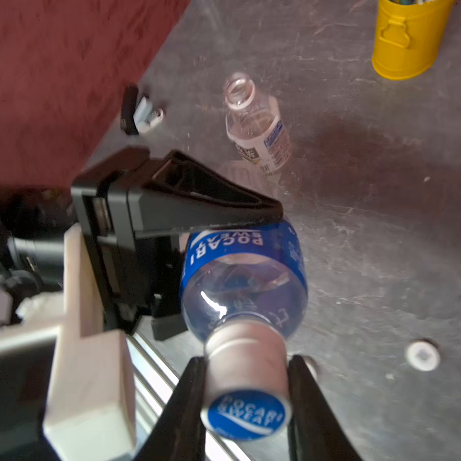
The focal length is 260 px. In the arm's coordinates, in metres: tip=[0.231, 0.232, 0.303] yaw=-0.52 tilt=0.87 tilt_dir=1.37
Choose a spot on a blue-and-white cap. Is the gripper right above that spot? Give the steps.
Blue-and-white cap: at (245, 399)
Where the gripper would land: (247, 373)
Gap right in the image ≈ 0.007 m
Gap up in the image ≈ -0.004 m
Image right, in the arm's axes = (cos(yaw), sin(yaw)) = (cos(-0.52), sin(-0.52)) = (0.868, -0.497)
Image up, in the arm's axes = (-sin(yaw), cos(yaw)) = (0.497, 0.868)
Move = gap right · image right + gap up · image up = 0.007 · (0.868, -0.497) + (-0.004) · (0.497, 0.868) = (0.004, -0.007) m
Goal = tip + move = (0.231, 0.232) + (0.004, -0.007) = (0.235, 0.225) m
Distance to move = √(0.004² + (-0.007)²) = 0.008 m
Lined up (within 0.02 m)? 0.008 < 0.02, so yes
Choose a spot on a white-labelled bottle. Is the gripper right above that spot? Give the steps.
White-labelled bottle: at (257, 128)
Where the gripper would land: (247, 373)
Gap right in the image ≈ -0.028 m (measured parallel to the ground, though from here the point appears right of the landing spot)
Gap up in the image ≈ 0.195 m
Image right, in the arm's axes = (cos(yaw), sin(yaw)) = (cos(-0.52), sin(-0.52)) = (0.868, -0.497)
Image up, in the arm's axes = (-sin(yaw), cos(yaw)) = (0.497, 0.868)
Move = gap right · image right + gap up · image up = -0.028 · (0.868, -0.497) + 0.195 · (0.497, 0.868) = (0.073, 0.183) m
Goal = tip + move = (0.231, 0.232) + (0.073, 0.183) = (0.304, 0.415) m
Distance to move = √(0.073² + 0.183²) = 0.197 m
Lined up (within 0.02 m)? 0.197 ≥ 0.02, so no
